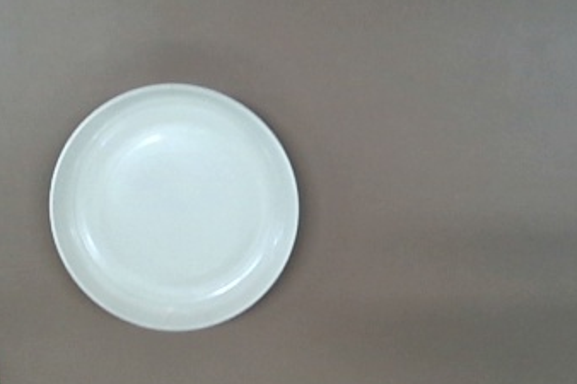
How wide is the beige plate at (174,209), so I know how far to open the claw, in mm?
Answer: 200 mm
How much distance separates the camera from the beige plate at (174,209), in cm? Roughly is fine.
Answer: 55 cm
